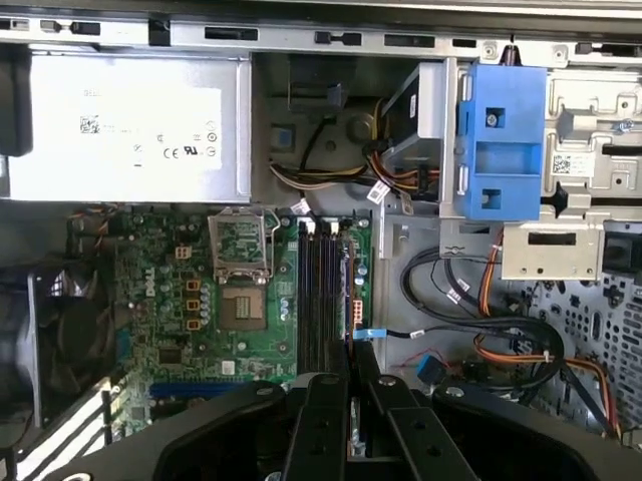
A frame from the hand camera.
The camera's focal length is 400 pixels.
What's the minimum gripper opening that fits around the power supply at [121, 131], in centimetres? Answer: About 7.5cm across.
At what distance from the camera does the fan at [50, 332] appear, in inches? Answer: 9.3in, roughly.
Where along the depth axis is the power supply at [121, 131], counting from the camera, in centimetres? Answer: The depth is 21.2cm.
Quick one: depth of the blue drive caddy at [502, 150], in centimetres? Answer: Estimated at 21.8cm.
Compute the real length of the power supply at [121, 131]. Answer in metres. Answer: That's around 0.110m.
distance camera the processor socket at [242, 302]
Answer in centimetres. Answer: Around 36.7cm.
